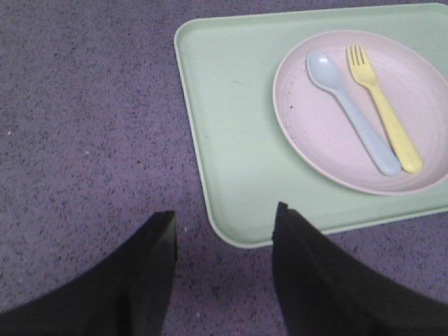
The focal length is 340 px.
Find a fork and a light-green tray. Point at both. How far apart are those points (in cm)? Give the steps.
Fork: pixel (362, 73), depth ≈ 38.9 cm
Light-green tray: pixel (229, 56), depth ≈ 39.0 cm
Offset in the image plane ≈ 15.2 cm
Depth offset = 39.0 - 38.9 = 0.1 cm
Straight-line distance = √(offset in the image plane² + depth offset²) = √(15.2² + 0.1²) = 15.2 cm
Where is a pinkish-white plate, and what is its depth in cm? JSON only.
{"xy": [315, 124], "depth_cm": 35.9}
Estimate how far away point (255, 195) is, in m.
0.322
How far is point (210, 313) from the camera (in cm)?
27.6
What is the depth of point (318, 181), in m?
0.334
